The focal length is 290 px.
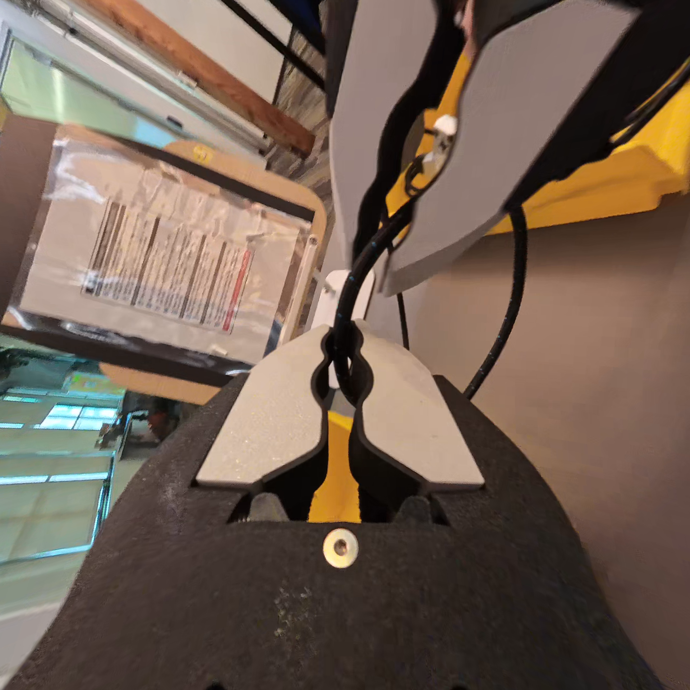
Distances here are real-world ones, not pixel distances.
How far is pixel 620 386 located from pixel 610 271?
10.2 centimetres

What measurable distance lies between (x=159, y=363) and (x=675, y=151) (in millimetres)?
540

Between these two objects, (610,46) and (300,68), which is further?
(300,68)

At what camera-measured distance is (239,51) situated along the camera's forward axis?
13.017ft

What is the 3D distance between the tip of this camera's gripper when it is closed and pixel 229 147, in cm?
445.0

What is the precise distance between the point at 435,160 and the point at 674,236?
0.711ft

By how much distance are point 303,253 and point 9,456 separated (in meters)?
6.466

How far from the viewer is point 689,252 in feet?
0.731

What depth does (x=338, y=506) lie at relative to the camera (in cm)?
44.1

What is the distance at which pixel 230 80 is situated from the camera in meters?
2.349

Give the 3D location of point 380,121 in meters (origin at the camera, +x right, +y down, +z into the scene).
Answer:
(0.011, -0.071, 0.092)

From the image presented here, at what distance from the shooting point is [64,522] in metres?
3.416

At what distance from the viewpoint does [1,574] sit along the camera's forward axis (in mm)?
2674

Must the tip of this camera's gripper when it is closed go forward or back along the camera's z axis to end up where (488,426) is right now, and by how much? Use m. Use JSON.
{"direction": "back", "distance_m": 0.066}

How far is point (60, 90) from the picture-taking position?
9.631 feet

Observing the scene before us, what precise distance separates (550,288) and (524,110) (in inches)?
10.70

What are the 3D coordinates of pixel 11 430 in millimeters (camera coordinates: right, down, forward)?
(-5613, 1437, 4875)

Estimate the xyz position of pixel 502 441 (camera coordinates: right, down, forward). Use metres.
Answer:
(0.040, 0.025, 0.073)

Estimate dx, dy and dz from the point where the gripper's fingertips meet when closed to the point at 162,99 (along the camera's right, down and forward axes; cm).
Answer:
(-199.1, -267.8, 301.8)

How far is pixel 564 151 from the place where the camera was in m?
0.073

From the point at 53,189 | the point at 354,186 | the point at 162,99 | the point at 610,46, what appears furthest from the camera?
the point at 162,99

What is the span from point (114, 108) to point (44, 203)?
164.75 inches

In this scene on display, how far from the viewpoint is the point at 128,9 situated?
1.946m

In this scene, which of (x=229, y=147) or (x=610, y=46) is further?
(x=229, y=147)

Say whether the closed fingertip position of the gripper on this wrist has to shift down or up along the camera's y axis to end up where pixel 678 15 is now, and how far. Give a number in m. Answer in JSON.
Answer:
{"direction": "up", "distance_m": 0.056}

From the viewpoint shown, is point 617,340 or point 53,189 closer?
point 617,340

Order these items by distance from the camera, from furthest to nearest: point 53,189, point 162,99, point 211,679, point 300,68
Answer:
point 162,99 → point 300,68 → point 53,189 → point 211,679
